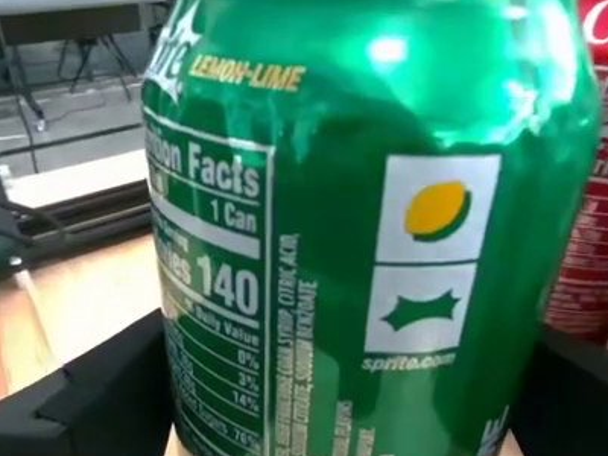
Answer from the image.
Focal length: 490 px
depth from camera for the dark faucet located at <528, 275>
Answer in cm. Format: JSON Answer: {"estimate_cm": null}
